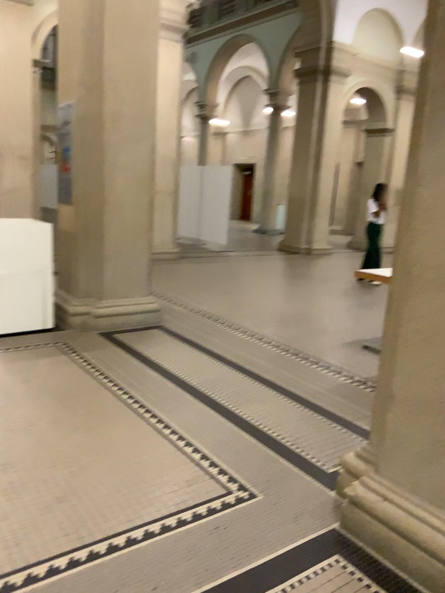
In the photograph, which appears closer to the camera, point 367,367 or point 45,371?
point 45,371

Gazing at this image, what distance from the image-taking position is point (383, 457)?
2.13 m

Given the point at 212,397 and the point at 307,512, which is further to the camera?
the point at 212,397

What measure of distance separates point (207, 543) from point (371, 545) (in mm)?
667

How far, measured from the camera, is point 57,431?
289cm

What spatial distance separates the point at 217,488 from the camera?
8.02 feet

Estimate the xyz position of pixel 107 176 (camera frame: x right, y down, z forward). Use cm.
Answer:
(-106, -111, 470)

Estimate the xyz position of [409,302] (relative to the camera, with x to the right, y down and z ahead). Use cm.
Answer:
(72, 2, 194)

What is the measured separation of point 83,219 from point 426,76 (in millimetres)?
3759

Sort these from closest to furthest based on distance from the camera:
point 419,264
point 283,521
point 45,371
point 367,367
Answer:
point 419,264
point 283,521
point 45,371
point 367,367

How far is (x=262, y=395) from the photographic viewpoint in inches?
142

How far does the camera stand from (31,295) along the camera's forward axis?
15.0ft

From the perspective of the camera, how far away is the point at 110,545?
6.61ft

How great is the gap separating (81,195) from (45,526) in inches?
138

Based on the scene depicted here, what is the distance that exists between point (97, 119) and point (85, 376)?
7.93 ft

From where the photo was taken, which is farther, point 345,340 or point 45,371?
point 345,340

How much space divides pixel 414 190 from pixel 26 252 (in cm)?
357

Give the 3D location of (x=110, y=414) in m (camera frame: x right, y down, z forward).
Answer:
(-0.69, 0.73, 3.13)

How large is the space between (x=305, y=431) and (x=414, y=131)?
73.2 inches

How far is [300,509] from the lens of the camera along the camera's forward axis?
2.31m

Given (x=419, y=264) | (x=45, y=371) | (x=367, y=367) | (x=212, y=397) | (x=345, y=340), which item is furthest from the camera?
(x=345, y=340)

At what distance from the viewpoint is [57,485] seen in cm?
238

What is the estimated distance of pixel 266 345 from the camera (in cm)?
471
